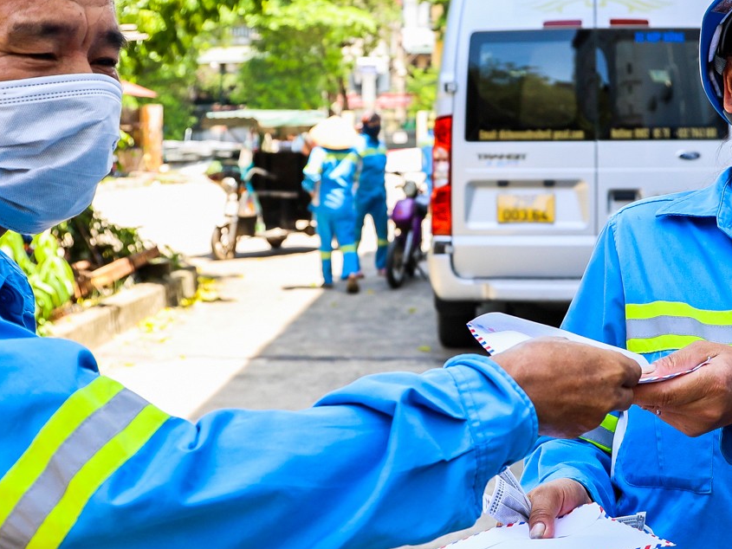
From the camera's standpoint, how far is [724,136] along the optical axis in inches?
346

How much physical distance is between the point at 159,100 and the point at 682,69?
145 feet

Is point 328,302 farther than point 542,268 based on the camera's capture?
Yes

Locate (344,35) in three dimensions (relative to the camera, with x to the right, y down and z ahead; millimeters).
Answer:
(-746, -8290, 43621)

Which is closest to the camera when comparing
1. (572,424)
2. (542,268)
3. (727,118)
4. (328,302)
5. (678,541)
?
(572,424)

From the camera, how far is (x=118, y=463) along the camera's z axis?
1.17 meters

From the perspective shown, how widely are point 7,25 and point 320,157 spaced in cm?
1268

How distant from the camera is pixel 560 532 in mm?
1722

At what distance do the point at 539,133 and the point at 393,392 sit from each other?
25.2ft

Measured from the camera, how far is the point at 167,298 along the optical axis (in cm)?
1232

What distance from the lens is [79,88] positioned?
5.34 ft

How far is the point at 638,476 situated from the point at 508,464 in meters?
0.64

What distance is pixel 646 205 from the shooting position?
201 cm

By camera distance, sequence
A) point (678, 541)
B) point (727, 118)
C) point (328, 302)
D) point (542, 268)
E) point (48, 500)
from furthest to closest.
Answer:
point (328, 302)
point (542, 268)
point (727, 118)
point (678, 541)
point (48, 500)

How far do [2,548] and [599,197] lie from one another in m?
7.82

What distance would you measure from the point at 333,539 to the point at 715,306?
0.89 meters

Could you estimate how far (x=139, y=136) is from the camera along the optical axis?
4008 cm

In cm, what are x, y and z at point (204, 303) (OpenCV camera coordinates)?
(-166, 30, 1287)

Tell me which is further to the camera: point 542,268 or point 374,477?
point 542,268

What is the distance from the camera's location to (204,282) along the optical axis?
1403 cm

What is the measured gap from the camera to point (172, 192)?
33720mm

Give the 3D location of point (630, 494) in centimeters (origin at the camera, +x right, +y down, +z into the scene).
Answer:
(40, 33, 188)

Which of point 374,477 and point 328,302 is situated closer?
point 374,477
